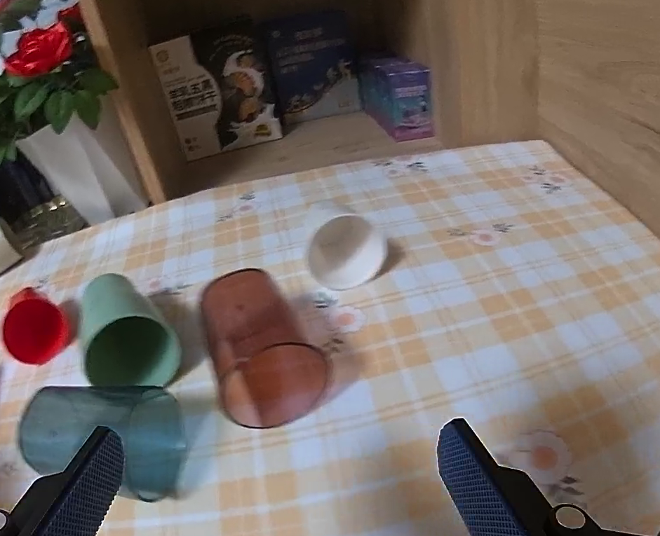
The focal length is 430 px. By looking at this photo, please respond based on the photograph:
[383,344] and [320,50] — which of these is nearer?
[383,344]

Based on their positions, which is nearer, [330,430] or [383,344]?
[330,430]

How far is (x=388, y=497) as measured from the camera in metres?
0.218

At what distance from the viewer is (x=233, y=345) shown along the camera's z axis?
241mm

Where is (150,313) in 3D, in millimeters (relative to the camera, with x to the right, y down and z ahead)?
(-121, 29, 276)

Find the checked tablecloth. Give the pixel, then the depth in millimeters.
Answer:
(495, 344), 298 millimeters

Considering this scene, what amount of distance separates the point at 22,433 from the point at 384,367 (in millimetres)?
246

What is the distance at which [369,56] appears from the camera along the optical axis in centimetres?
71.3

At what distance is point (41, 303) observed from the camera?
1.086 ft

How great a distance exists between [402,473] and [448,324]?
0.127 m

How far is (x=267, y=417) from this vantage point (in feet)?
0.860

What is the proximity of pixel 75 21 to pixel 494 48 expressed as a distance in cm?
55.3

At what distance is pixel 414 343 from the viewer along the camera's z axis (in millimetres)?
308

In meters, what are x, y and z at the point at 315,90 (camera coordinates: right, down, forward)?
(-0.019, -0.332, 0.766)

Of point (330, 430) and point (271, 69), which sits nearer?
point (330, 430)

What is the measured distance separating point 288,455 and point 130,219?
15.85 inches

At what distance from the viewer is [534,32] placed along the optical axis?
486 mm

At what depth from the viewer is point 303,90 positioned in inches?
29.81
